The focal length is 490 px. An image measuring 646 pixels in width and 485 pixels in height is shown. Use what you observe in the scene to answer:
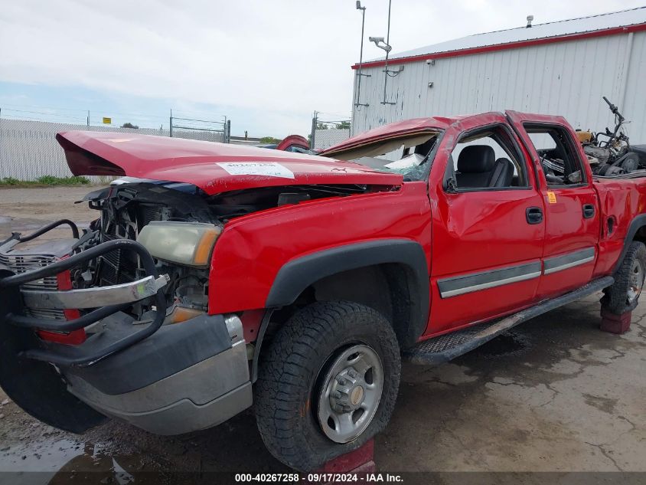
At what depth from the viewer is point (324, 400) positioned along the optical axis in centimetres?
216

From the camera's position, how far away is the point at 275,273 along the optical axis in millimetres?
1956

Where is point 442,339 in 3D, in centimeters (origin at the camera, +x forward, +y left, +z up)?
(289, -70, -57)

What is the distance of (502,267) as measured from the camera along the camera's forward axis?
3044 mm

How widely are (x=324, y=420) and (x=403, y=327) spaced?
2.45 feet

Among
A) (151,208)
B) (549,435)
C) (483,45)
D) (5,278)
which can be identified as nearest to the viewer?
(5,278)

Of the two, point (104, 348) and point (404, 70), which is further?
point (404, 70)

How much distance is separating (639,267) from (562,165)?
1.26 meters

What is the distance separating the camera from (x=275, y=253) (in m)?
1.96

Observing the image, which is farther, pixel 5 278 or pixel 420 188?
pixel 420 188

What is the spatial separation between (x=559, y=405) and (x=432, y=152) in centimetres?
184

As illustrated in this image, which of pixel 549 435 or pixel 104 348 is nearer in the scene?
pixel 104 348

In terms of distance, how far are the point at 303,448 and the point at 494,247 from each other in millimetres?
1629

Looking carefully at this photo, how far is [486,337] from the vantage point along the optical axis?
9.63 ft

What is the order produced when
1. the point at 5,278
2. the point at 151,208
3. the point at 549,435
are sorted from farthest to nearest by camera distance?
1. the point at 549,435
2. the point at 151,208
3. the point at 5,278

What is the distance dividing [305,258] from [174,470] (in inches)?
52.8

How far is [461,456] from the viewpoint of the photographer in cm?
261

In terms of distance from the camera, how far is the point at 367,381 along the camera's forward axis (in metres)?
2.41

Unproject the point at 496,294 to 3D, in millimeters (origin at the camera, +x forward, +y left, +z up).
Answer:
(3067, -1081, -325)

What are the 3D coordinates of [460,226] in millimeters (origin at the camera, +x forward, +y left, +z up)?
(2737, -765, 89)

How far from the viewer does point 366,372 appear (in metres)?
2.39

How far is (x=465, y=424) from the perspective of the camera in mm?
2936

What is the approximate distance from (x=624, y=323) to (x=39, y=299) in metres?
4.75
